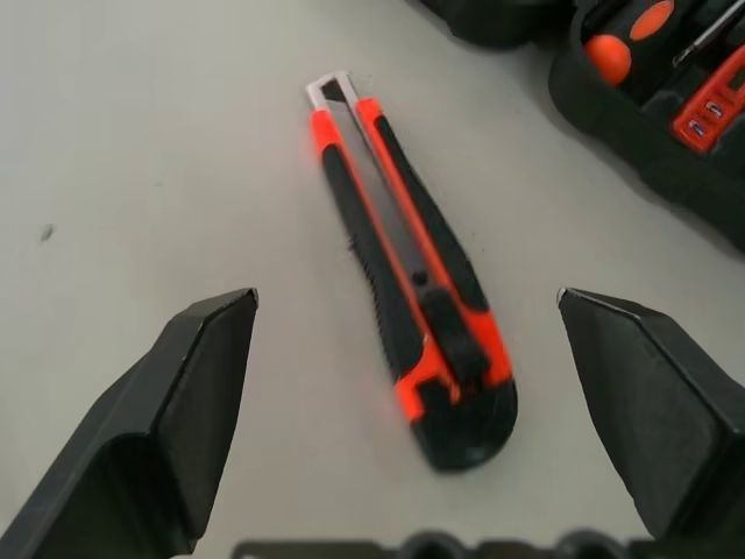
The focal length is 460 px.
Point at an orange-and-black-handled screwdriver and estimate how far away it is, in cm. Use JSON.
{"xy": [444, 348], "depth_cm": 14.4}
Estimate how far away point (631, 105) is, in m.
0.169
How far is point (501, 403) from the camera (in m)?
0.141
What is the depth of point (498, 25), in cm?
18.9
